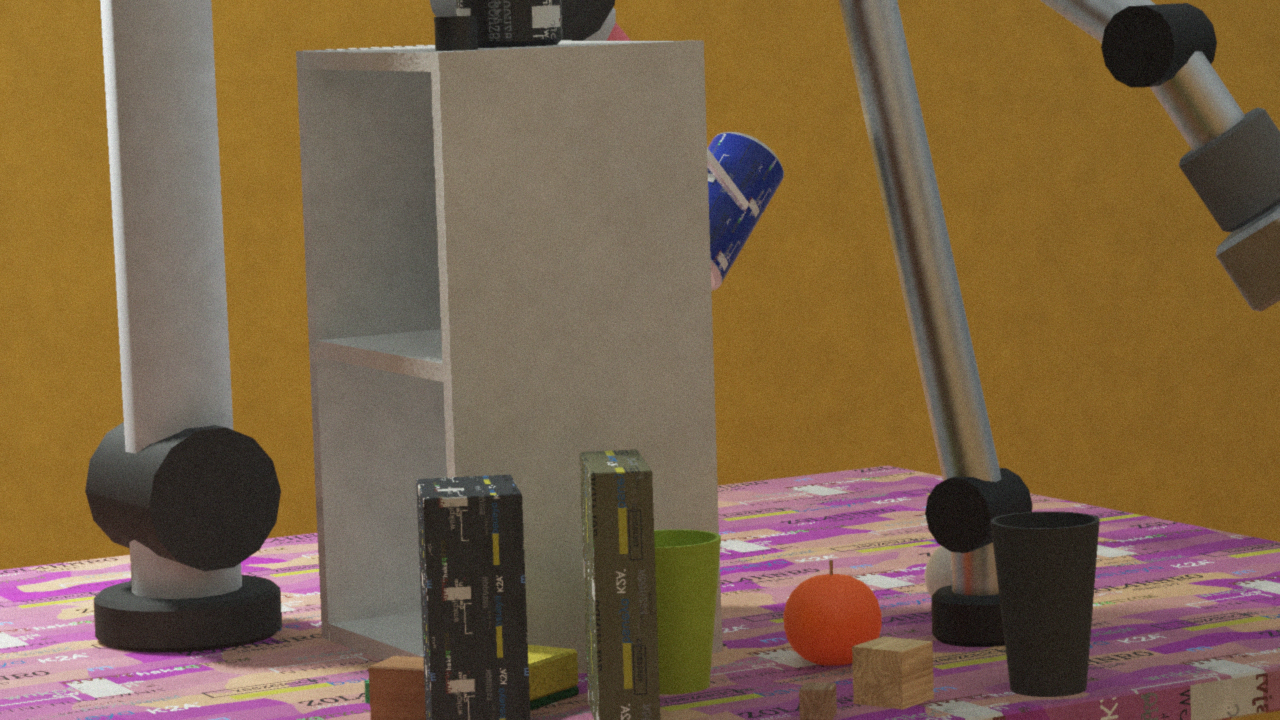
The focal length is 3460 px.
### Judging by the image, how wide do you think the cube @ (893,672) is (cm)? Round it. Digits only.
5

### Camera-to-box @ (619,585) range (cm)? Round it. Digits only.
219

### Camera-to-cylinder @ (456,33) range (cm)? Round it. Digits only.
237

### Tell me how far into the scene the cube @ (893,672) sits, measured from the camera. I need it in cm. Round it. Digits only.
225

